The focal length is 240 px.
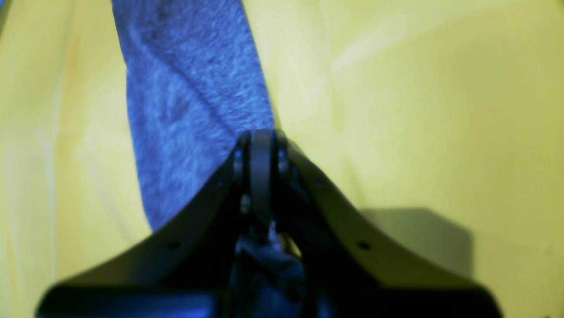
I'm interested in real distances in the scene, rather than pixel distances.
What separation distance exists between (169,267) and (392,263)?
0.048 metres

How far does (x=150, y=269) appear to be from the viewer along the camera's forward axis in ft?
0.166

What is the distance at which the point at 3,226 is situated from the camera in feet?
0.704

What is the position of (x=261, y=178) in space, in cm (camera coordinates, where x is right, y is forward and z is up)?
(-0.8, 9.3, -0.7)

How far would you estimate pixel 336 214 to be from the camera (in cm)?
6.9

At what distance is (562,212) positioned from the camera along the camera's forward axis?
0.086 metres

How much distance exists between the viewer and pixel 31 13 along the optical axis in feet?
0.779

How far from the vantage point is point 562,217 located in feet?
0.280

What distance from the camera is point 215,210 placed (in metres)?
0.073

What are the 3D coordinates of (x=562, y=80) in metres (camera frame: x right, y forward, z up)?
(0.104, 0.087, 0.029)

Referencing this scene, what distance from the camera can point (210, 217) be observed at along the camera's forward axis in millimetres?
70

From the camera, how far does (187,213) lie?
71mm

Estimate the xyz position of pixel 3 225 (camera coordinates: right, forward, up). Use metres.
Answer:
(-0.254, 0.215, -0.060)
